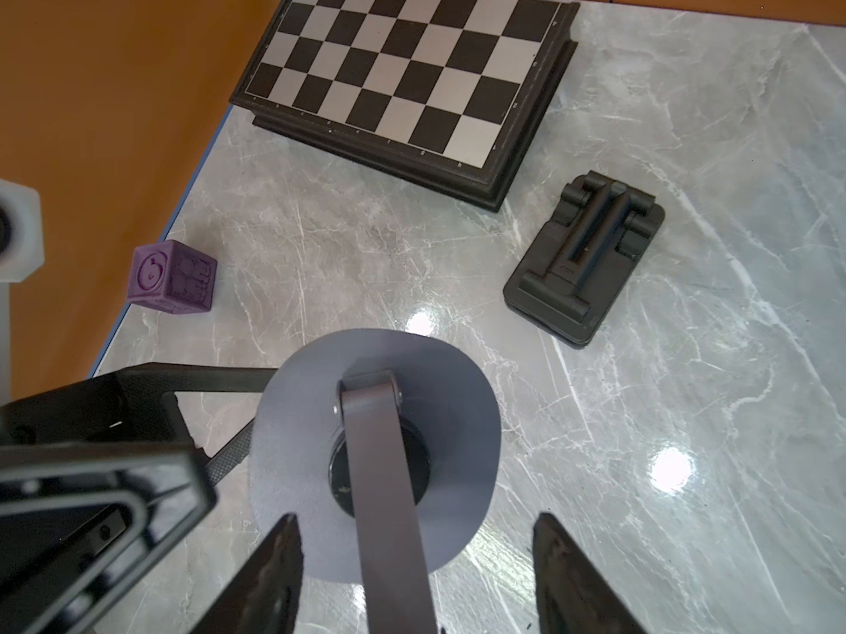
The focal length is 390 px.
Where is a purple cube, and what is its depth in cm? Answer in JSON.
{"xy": [172, 273], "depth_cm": 37.9}
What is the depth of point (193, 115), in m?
0.50
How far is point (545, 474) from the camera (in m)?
0.28
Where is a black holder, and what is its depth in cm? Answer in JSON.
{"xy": [570, 275], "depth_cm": 26.8}
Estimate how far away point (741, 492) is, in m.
0.24
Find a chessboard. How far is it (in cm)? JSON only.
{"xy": [404, 75], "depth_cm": 34.8}
